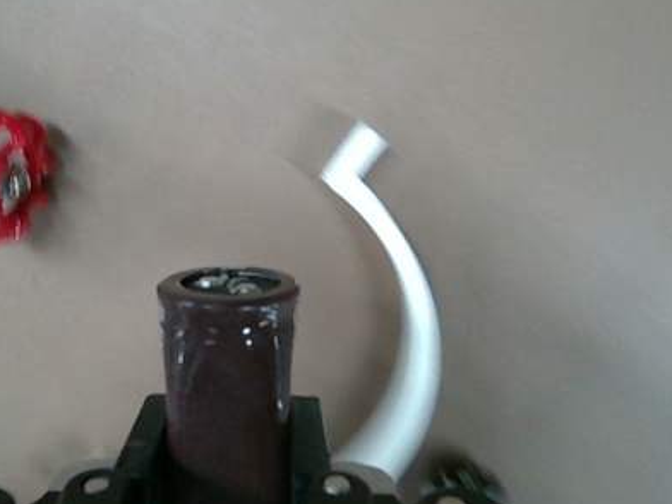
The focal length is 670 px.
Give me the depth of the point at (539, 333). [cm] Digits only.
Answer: 28.0
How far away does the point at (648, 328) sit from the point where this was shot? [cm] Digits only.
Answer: 28.2
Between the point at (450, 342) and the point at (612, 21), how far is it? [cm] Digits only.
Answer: 14.0
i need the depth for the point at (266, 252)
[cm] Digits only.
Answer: 26.8
